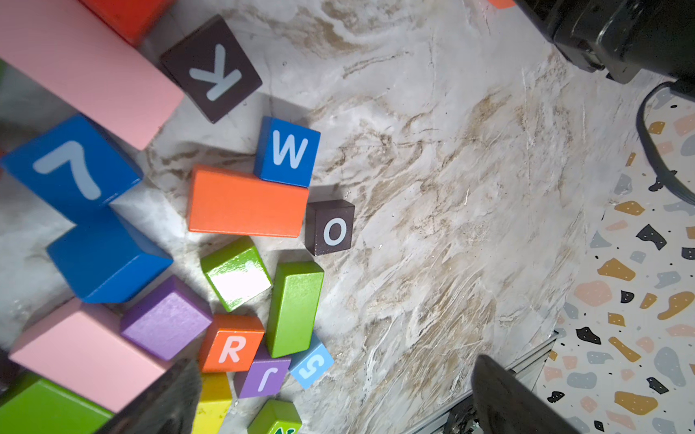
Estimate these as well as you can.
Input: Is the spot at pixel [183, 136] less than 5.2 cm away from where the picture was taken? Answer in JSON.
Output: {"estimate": false}
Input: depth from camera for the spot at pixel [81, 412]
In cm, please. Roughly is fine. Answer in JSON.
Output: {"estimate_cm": 13}
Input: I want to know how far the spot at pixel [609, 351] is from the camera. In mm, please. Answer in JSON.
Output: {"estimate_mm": 606}
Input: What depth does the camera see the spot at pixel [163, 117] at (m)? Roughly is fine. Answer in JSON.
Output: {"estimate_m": 0.11}
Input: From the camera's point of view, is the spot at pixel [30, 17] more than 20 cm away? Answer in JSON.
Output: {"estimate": false}
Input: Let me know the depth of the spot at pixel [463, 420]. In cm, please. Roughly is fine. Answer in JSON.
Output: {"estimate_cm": 46}
